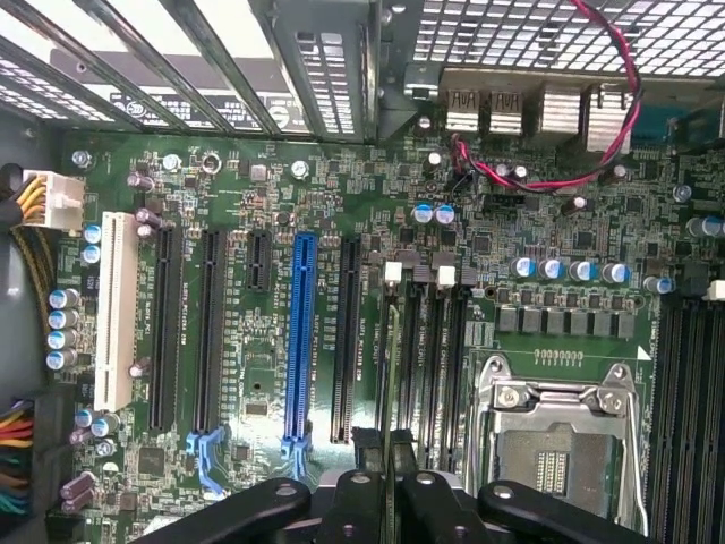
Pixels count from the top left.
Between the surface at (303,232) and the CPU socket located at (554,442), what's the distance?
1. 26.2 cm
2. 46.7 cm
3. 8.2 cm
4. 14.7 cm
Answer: 4
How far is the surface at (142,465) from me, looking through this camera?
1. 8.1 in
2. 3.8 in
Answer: 1
